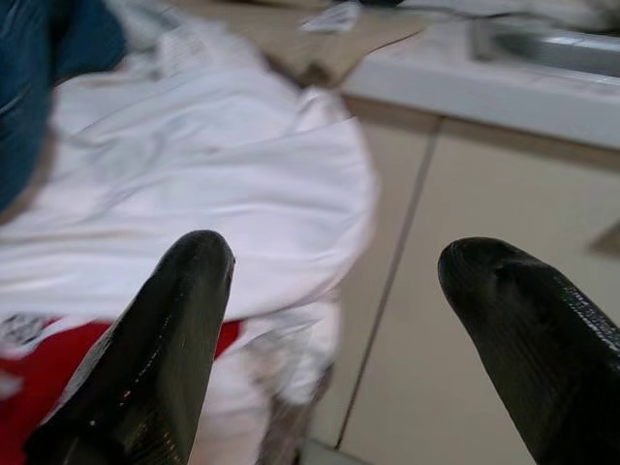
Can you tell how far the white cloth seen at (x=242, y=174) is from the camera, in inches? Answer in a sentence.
The distance between the lens and the white cloth seen at (x=242, y=174) is 9.1 in.
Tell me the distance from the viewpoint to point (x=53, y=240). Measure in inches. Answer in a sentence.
The z-distance from the camera to point (x=53, y=240) is 6.9 in.
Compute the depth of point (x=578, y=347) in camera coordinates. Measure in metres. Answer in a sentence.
The camera sees point (x=578, y=347) at a depth of 0.061 m.
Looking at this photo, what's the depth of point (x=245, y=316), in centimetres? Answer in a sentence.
The range from the camera to point (x=245, y=316) is 20.6 cm.
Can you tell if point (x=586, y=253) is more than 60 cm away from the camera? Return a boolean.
False
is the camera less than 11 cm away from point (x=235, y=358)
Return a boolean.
False
